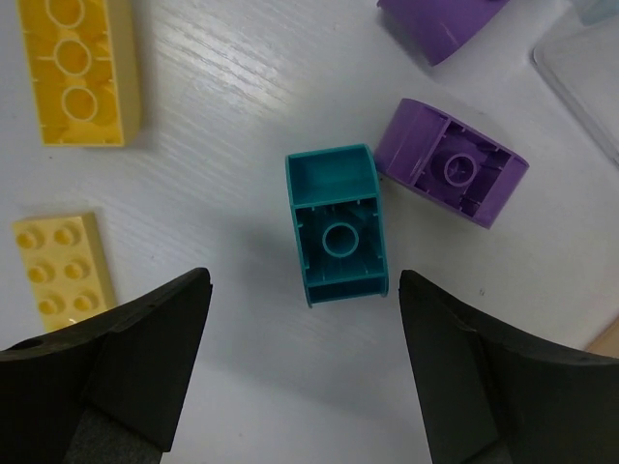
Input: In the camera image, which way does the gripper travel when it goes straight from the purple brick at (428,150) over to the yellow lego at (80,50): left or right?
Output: left
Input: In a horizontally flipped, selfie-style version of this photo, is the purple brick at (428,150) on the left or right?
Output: left
